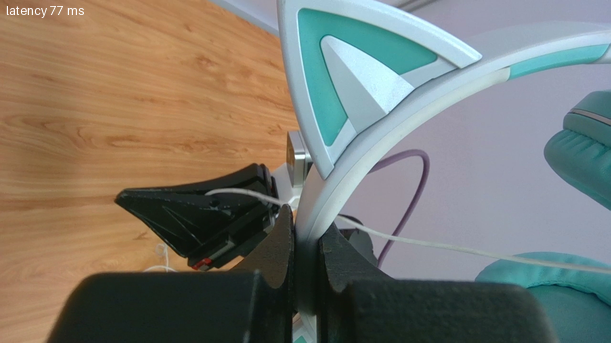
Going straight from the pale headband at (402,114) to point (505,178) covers 73 cm.
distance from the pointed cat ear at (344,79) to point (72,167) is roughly 50 cm
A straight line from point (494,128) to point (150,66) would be 73 cm long.
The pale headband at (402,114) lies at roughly 9 cm from the camera.
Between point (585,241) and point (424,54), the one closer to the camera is point (424,54).
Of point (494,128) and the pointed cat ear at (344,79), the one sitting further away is point (494,128).
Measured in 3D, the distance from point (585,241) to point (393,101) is 74 cm.
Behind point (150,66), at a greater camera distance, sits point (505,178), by 13 cm.
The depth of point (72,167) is 44 cm.
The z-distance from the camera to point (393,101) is 9 cm.
